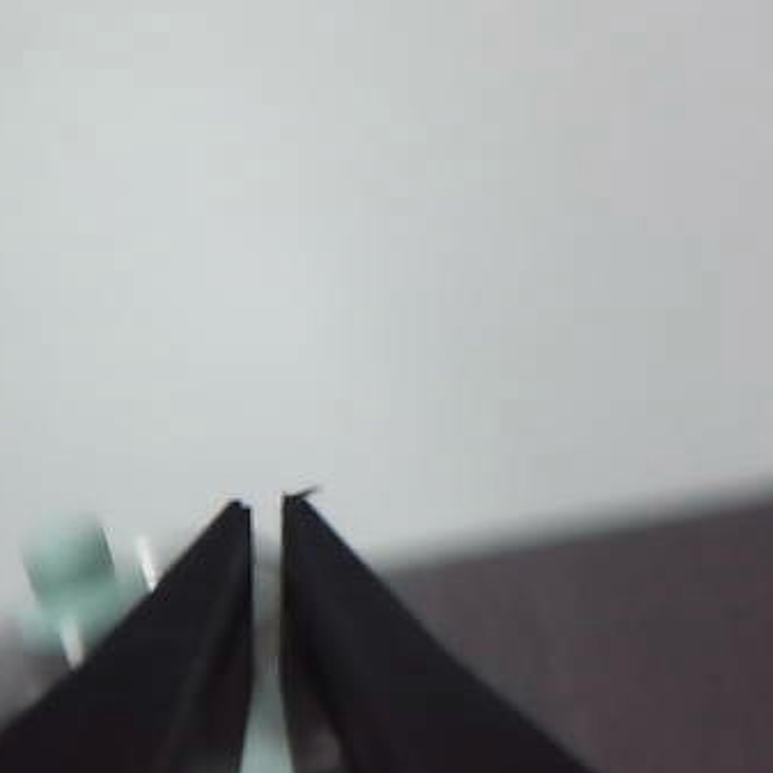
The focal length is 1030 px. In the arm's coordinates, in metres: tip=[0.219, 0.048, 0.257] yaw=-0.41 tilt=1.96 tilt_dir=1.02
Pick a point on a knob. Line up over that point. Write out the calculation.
Knob: pixel (65, 556)
Where the gripper would land: below the image
Offset right in the image: about -0.085 m
Offset up in the image: about 0.254 m
Image right, in the arm's axes = (cos(yaw), sin(yaw)) = (cos(-0.41), sin(-0.41)) = (0.917, -0.399)
Image up, in the arm's axes = (-sin(yaw), cos(yaw)) = (0.399, 0.917)
Move = offset right * image right + offset up * image up = -0.085 * (0.917, -0.399) + 0.254 * (0.399, 0.917) = (0.023, 0.267) m
New position = tip + move = (0.219, 0.048) + (0.023, 0.267) = (0.242, 0.315) m
Length of the move = sqrt(0.023^2 + 0.267^2) = 0.268 m
Lined up to begin with (within 0.02 m)? 0.268 >= 0.02, so no
